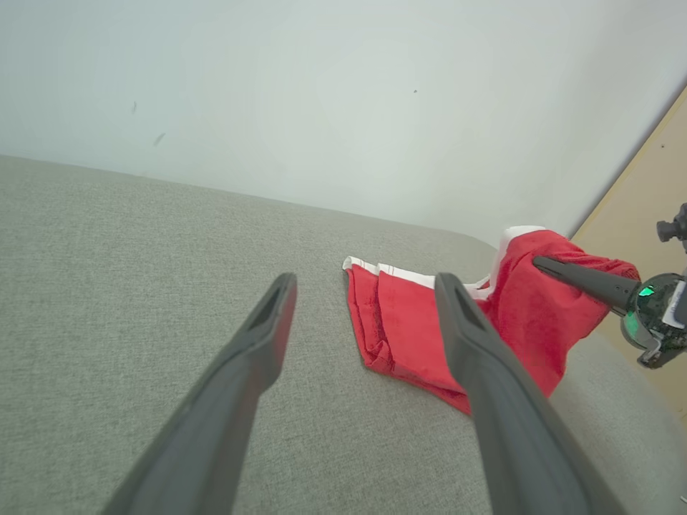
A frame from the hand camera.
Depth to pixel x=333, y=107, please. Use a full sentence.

Relative to the camera, pixel x=333, y=107 sits at a depth of 0.557 metres.

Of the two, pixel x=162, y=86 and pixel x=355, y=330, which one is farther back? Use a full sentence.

In terms of distance to the camera, between pixel x=162, y=86 and pixel x=355, y=330 the larger belongs to pixel x=162, y=86.

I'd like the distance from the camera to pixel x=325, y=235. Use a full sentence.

From the viewpoint of this photo, pixel x=325, y=235 is 0.413 metres away.

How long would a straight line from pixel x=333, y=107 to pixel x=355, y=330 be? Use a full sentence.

The distance from pixel x=333, y=107 to pixel x=355, y=330 is 0.404 metres.

